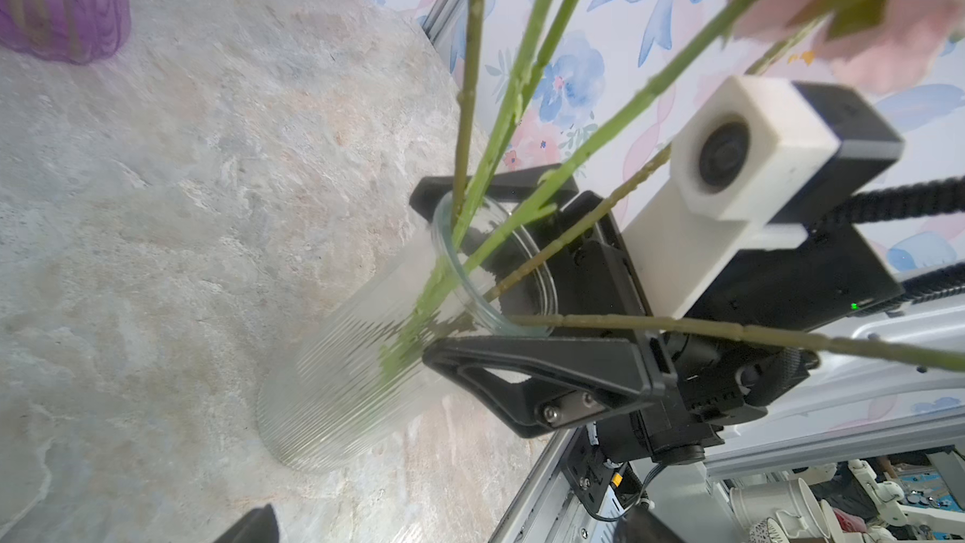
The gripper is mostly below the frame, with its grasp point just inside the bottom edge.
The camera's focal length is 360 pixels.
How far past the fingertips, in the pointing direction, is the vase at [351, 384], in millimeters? 96 mm
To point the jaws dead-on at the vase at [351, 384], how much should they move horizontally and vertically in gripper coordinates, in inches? 1.9 in to the left / 1.0 in down
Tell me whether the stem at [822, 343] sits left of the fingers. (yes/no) No
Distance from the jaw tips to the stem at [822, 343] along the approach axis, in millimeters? 36 mm
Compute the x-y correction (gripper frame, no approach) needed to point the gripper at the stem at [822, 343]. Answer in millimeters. 121 mm to the right / 30 mm up
